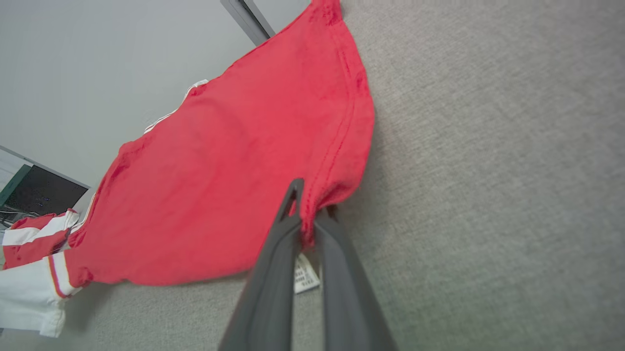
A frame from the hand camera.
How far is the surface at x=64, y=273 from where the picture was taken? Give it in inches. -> 7.8in.
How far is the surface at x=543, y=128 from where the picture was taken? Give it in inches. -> 3.9in.
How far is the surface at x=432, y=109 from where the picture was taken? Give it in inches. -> 5.2in.
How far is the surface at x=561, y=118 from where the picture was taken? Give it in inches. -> 3.8in.
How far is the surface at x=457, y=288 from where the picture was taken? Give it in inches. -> 3.5in.
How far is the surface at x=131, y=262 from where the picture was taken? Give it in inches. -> 7.8in.
